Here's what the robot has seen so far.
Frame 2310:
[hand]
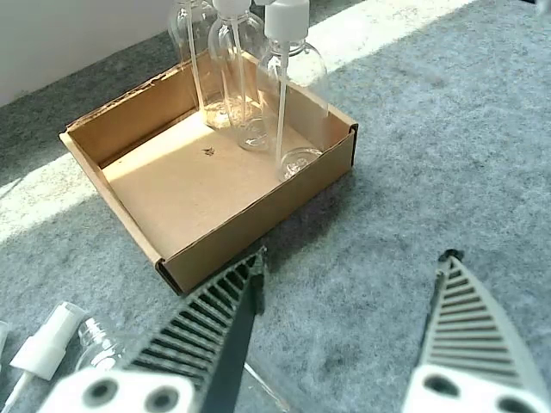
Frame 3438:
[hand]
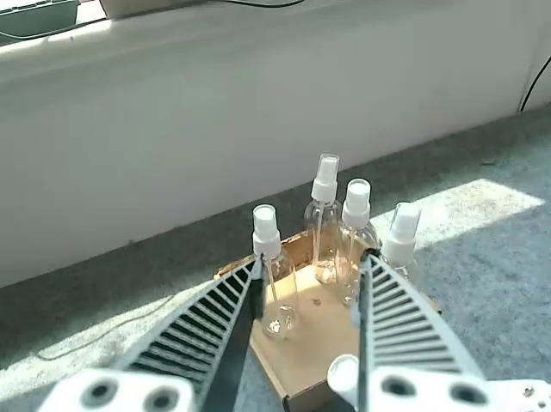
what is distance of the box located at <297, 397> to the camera 11.3 in
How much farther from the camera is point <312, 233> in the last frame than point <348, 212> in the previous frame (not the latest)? 5.1 in
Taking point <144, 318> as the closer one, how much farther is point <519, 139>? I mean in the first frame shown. 1.6 in
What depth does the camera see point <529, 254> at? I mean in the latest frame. 16.1 in
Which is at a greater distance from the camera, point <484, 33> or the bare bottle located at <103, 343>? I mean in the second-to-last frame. point <484, 33>
